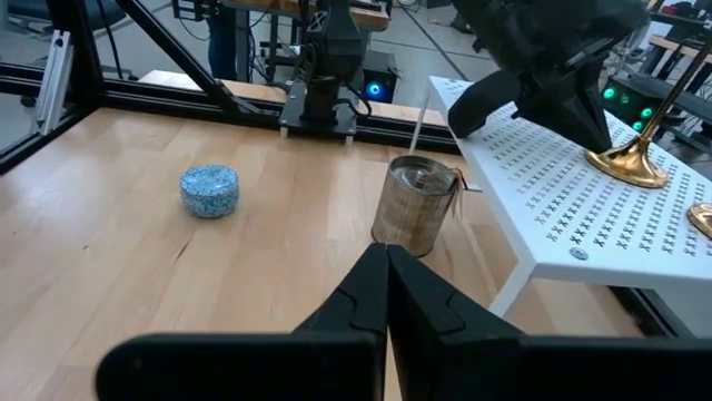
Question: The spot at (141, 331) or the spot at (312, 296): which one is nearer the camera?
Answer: The spot at (141, 331)

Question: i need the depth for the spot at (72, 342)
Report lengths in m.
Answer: 0.270 m

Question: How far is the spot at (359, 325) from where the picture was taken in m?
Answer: 0.061 m

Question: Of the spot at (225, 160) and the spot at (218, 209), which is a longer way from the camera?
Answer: The spot at (225, 160)

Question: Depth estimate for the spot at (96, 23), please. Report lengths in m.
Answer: 0.558 m

